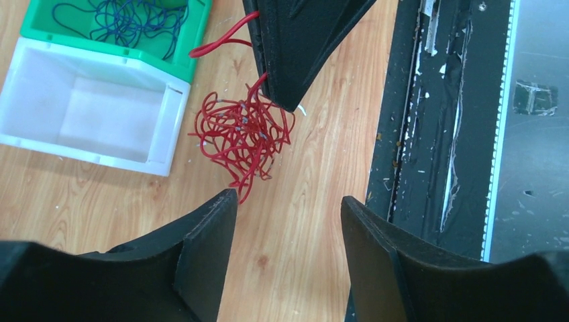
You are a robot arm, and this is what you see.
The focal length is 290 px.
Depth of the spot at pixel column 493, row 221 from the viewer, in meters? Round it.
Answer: 0.37 m.
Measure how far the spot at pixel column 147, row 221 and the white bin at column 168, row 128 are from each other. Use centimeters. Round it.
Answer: 13 cm.
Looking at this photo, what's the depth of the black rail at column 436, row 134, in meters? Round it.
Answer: 0.39 m.
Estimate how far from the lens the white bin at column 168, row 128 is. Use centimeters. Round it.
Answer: 35 cm.
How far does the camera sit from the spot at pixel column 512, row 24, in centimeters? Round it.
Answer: 40 cm.
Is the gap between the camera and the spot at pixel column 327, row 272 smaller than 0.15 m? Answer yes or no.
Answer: No.
